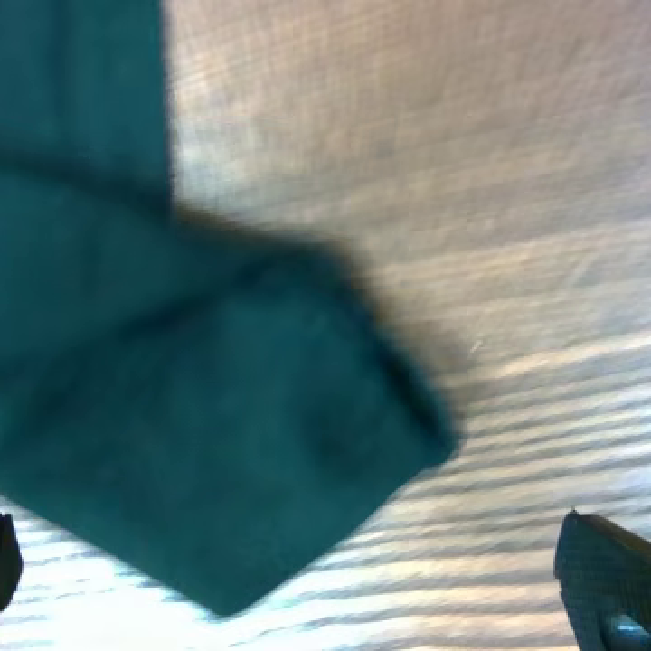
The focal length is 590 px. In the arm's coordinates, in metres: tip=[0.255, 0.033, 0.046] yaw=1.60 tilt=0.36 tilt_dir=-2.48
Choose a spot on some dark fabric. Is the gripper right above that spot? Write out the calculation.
Dark fabric: pixel (141, 362)
Going straight down, the gripper lands at: (338, 427)
Gap right in the image: about -0.057 m
Gap up in the image: about 0.014 m
Image right, in the arm's axes = (cos(yaw), sin(yaw)) = (cos(1.60), sin(1.60)) = (-0.029, 1.000)
Image up, in the arm's axes = (-sin(yaw), cos(yaw)) = (-1.000, -0.029)
Move = gap right * image right + gap up * image up = -0.057 * (-0.029, 1.000) + 0.014 * (-1.000, -0.029) = (-0.012, -0.057) m
Target = tip + move = (0.255, 0.033) + (-0.012, -0.057) = (0.243, -0.024) m
Distance to move = sqrt((-0.012)^2 + (-0.057)^2) = 0.058 m
Lined up (within 0.02 m)? 0.058 >= 0.02, so no
